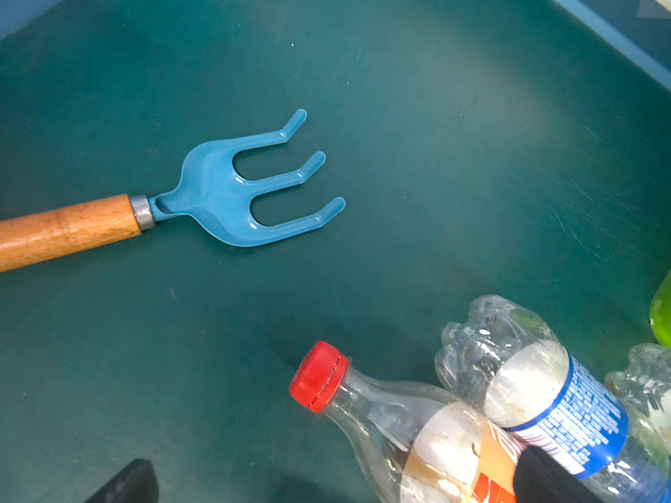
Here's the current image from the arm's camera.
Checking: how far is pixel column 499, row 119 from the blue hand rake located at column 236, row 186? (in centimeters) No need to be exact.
Approx. 23 cm
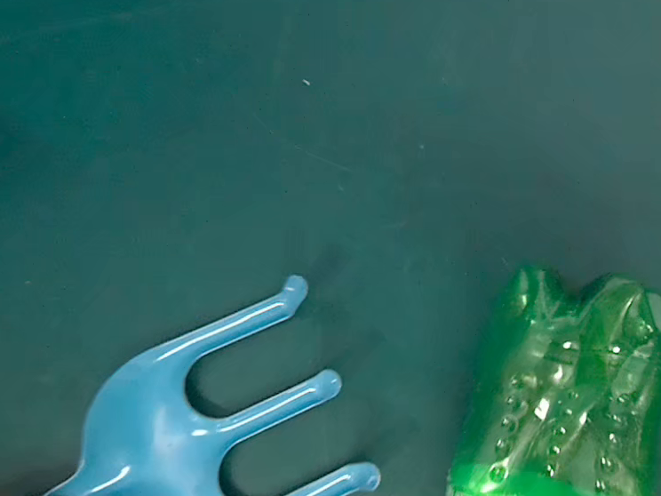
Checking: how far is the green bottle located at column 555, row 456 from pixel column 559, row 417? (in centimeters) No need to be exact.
Approx. 1 cm
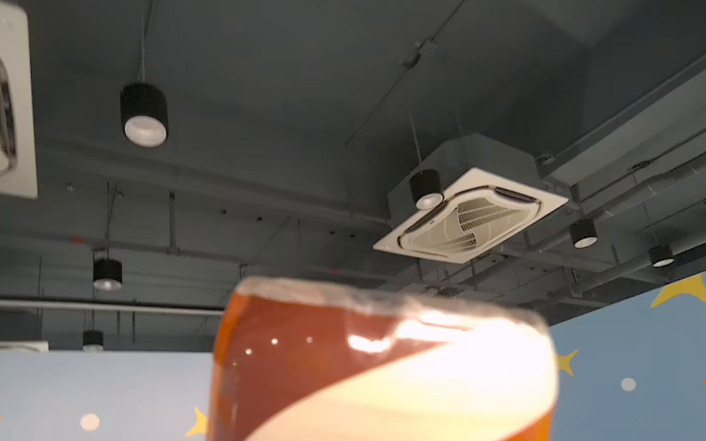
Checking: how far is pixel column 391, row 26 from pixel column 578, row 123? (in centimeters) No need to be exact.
Approx. 116 cm
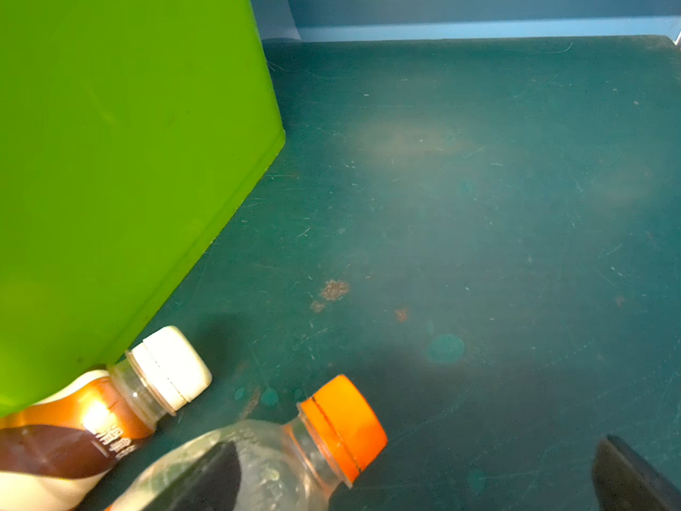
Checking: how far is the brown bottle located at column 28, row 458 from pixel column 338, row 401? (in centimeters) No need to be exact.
Approx. 11 cm
